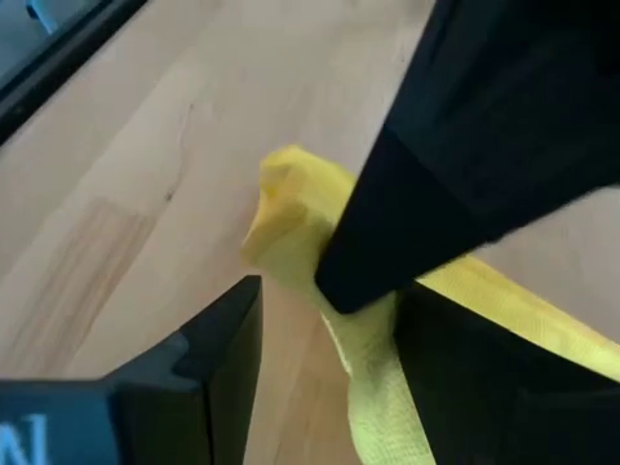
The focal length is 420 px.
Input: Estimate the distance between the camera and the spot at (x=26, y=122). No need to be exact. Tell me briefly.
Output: Close to 0.22 meters.
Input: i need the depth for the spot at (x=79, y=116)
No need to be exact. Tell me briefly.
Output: Close to 0.24 meters.
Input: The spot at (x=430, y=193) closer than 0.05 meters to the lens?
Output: No
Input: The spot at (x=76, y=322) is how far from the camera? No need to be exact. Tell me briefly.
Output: Roughly 0.18 meters from the viewpoint.
